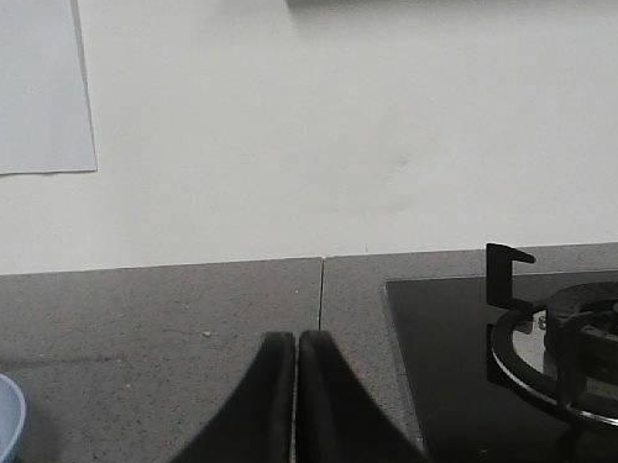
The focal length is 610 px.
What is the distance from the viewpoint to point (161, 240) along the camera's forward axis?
67.0 cm

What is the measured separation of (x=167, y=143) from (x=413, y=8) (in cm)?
28.6

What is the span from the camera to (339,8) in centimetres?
59.9

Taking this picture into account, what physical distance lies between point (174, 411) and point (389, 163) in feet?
1.176

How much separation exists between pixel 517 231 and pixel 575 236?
6.1cm

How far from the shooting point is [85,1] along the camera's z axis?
1.986ft

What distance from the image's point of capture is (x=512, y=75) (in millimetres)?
611

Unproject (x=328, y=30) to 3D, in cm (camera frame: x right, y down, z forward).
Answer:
(1.9, -20.0, 60.5)

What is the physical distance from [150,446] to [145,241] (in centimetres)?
35.6

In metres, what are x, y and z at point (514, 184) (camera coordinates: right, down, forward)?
(0.215, -0.048, 0.639)

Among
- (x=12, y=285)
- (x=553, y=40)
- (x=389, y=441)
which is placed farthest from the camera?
(x=12, y=285)

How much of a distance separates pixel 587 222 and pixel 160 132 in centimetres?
46.0

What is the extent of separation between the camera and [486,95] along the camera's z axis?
61.6 cm

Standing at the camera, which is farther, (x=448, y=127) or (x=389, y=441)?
(x=448, y=127)

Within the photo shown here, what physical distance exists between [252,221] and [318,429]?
1.912ft

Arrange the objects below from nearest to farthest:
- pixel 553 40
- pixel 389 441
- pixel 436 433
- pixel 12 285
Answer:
pixel 389 441, pixel 436 433, pixel 553 40, pixel 12 285

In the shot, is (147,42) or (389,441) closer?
(389,441)

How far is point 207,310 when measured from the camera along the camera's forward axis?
1.769ft

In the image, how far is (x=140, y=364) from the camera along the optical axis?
447mm

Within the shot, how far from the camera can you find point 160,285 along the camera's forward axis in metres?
0.608

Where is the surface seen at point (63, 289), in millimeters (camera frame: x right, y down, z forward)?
(-250, 60, 618)

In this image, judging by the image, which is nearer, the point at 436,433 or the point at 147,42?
the point at 436,433

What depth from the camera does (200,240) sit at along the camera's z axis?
26.32 inches
